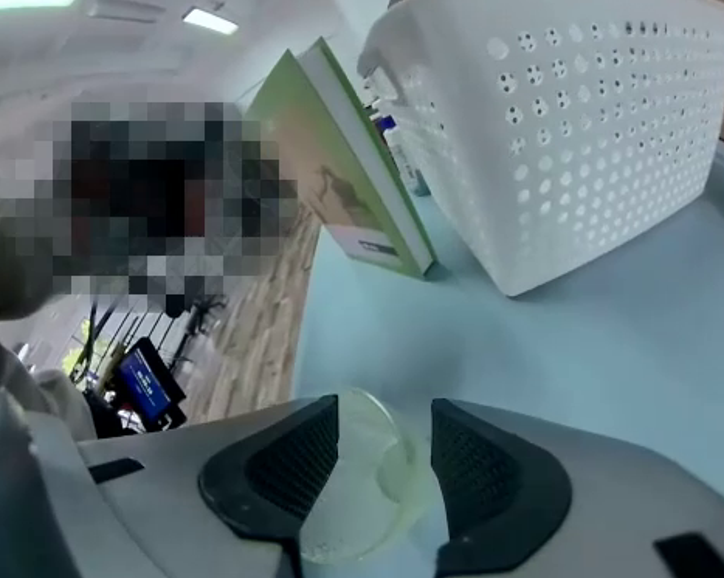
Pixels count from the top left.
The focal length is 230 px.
Give the pixel coordinates of the basket.
<568, 118>
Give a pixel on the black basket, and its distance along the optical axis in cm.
not in frame
